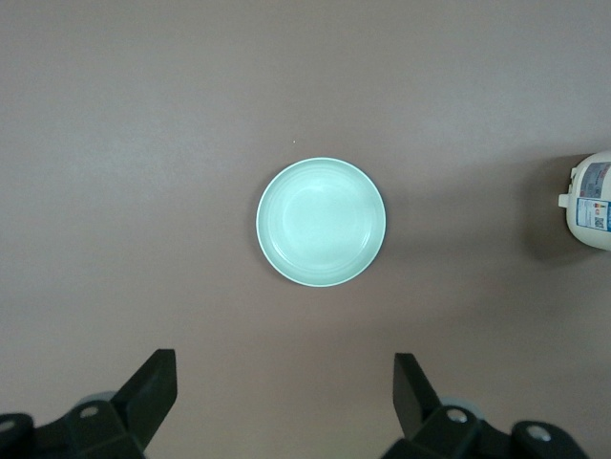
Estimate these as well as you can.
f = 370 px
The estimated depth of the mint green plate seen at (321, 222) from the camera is 0.54 meters.
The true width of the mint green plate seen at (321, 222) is 0.18 meters.
